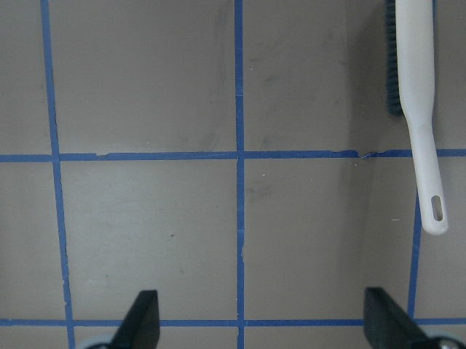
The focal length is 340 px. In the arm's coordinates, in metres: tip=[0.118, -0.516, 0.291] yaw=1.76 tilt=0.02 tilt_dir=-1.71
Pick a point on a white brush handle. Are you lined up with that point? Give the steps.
White brush handle: pixel (415, 18)
Where the gripper would land: (249, 199)
Offset right in the image ≈ 0.182 m
Offset up in the image ≈ 0.206 m
Image right, in the arm's axes = (cos(yaw), sin(yaw)) = (cos(1.76), sin(1.76)) = (-0.188, 0.982)
Image up, in the arm's axes = (-sin(yaw), cos(yaw)) = (-0.982, -0.188)
Move = offset right · image right + offset up · image up = 0.182 · (-0.188, 0.982) + 0.206 · (-0.982, -0.188) = (-0.237, 0.140) m
New position = tip + move = (0.118, -0.516) + (-0.237, 0.140) = (-0.119, -0.376) m
Distance to move = √((-0.237)² + 0.140²) = 0.275 m
Lined up (within 0.02 m)? 0.275 ≥ 0.02, so no
